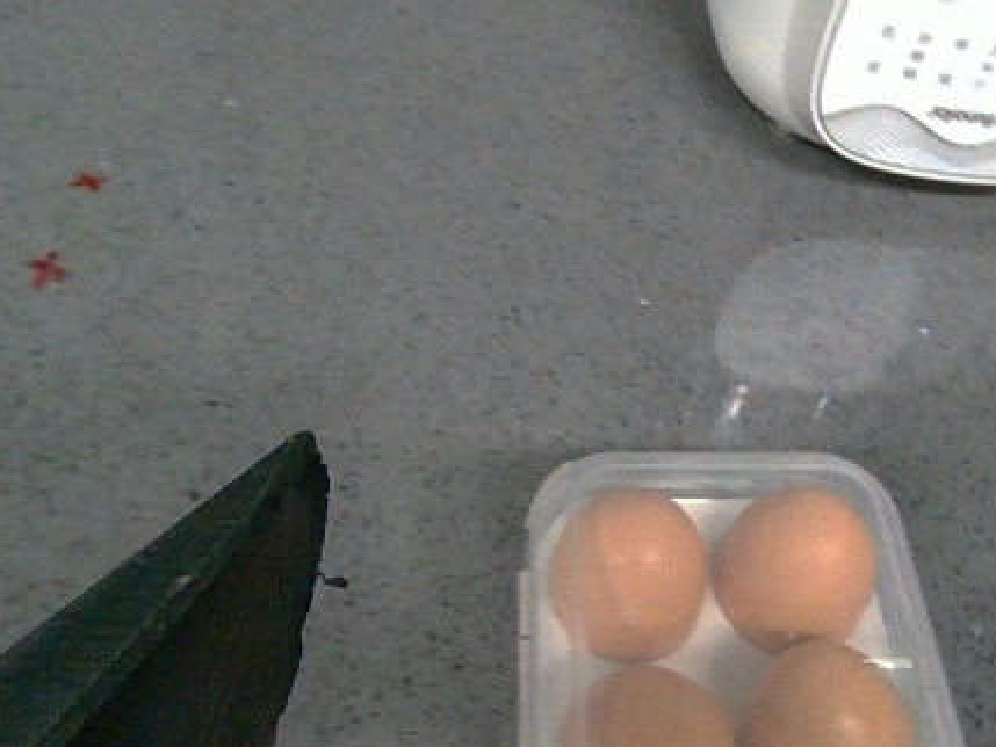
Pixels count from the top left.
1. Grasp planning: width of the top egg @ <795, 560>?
About 4.2 centimetres, judging by the image.
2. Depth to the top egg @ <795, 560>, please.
It's 23.9 centimetres away.
